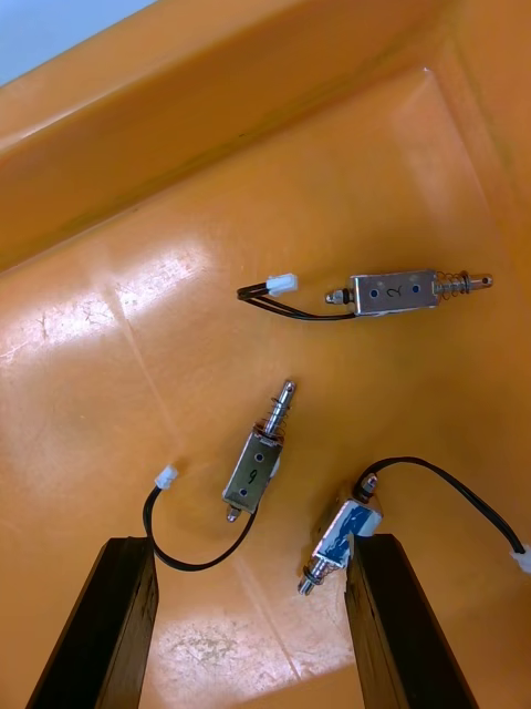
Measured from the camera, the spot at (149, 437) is 183 millimetres away.
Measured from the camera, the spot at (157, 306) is 177 millimetres away.
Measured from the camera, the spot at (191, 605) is 191 millimetres away.
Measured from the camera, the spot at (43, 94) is 118 millimetres away.
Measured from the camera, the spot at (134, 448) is 184 millimetres away.
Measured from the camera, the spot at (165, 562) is 188 millimetres away.
